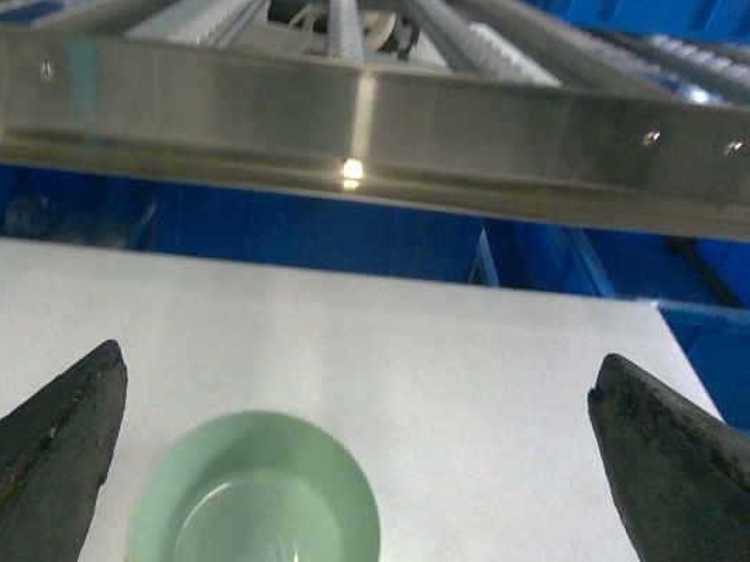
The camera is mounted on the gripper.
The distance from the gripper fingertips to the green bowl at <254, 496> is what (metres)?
0.260 m
